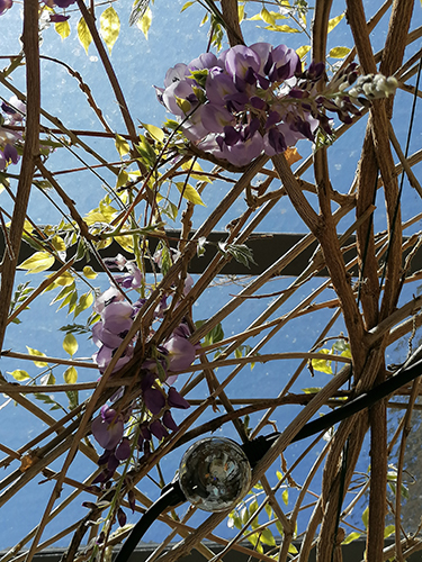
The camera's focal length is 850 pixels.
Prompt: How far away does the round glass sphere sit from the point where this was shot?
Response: 59.4 centimetres

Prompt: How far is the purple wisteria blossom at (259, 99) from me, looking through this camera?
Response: 51.4 centimetres

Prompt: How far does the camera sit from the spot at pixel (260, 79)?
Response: 51.8 centimetres

